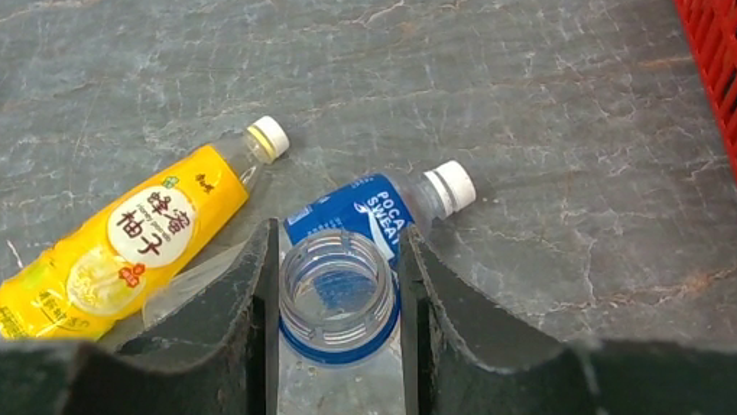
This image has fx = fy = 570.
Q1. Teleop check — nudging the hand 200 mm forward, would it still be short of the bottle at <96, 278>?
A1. no

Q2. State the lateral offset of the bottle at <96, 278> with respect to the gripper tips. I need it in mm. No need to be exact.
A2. left 153 mm

